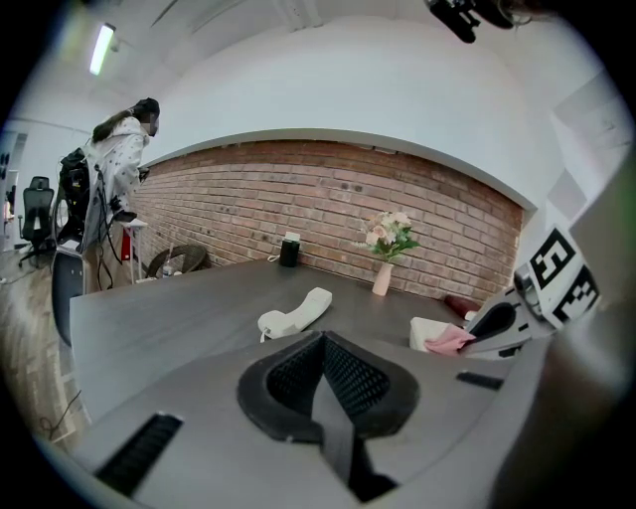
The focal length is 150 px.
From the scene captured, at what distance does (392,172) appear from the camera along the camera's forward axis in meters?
0.650

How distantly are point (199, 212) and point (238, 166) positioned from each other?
48.2 cm

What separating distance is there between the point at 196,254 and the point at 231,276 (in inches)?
29.54

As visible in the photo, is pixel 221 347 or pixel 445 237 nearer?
pixel 221 347

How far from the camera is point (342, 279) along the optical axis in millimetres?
675

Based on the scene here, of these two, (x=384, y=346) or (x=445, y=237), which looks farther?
(x=445, y=237)

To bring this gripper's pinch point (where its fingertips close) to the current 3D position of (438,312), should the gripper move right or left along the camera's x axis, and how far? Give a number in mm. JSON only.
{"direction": "right", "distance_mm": 462}

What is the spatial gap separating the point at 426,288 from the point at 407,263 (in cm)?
17.0

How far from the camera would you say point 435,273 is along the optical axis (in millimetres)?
642

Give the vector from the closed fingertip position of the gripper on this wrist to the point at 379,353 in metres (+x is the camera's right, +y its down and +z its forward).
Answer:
(0.023, -0.001, -0.042)

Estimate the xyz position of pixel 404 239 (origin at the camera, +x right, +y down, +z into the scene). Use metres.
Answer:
(0.321, -0.061, 0.521)

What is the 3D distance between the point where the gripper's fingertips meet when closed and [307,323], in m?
0.184

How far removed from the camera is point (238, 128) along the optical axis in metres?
0.671

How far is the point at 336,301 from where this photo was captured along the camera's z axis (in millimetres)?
429

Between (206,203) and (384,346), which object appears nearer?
(384,346)

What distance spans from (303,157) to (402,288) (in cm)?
87.8

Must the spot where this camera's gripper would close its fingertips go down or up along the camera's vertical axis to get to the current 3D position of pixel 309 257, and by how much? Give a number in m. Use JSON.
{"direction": "up", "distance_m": 0.038}

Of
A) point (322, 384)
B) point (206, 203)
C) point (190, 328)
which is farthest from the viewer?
point (206, 203)

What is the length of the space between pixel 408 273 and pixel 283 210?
736 mm

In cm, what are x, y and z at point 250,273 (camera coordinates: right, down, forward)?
(-23.7, 6.4, 48.1)

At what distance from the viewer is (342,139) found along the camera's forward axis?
0.628 m

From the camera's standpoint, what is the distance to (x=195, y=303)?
24.1cm

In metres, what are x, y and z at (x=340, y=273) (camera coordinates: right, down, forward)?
(0.102, 0.096, 0.752)

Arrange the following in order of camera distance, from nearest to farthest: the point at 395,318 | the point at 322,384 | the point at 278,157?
the point at 322,384, the point at 395,318, the point at 278,157

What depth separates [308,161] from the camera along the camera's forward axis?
73.9 centimetres

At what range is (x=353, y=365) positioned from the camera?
0.067 metres

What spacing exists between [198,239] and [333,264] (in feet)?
3.458
